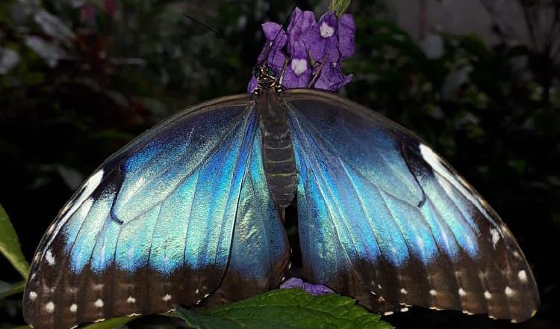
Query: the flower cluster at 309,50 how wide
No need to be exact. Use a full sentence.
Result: Side to side, the width of the flower cluster at 309,50 is about 0.02 m.
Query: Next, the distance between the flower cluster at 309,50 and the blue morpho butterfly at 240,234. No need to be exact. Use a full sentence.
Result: A straight line from the flower cluster at 309,50 to the blue morpho butterfly at 240,234 would be 0.04 m long.
